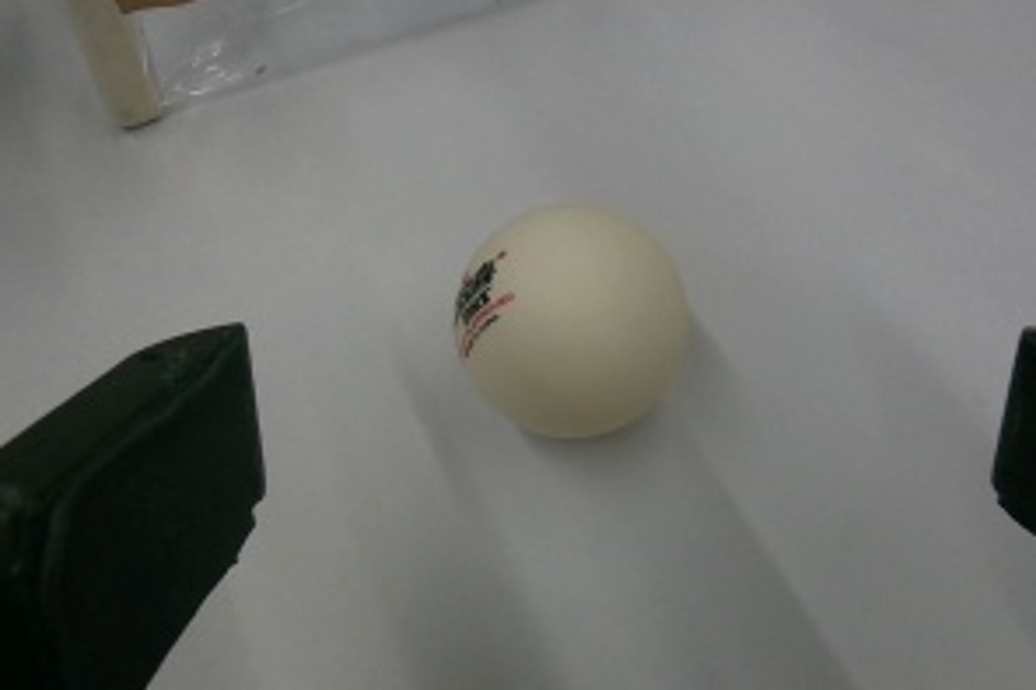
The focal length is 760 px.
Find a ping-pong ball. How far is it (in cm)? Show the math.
Position in the image: (572, 299)
Opposite edges: (534, 211), (608, 434)
Size in pixels = √((608 − 534)² + (434 − 211)²) = 235 px
Physical size ≈ 3.8 cm
Depth = focal length × physical size ÷ size in pixels = 760 × 3.8 ÷ 235 = 12.3 cm
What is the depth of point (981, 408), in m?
0.14
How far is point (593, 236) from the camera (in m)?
0.12
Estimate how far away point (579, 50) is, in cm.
19.5
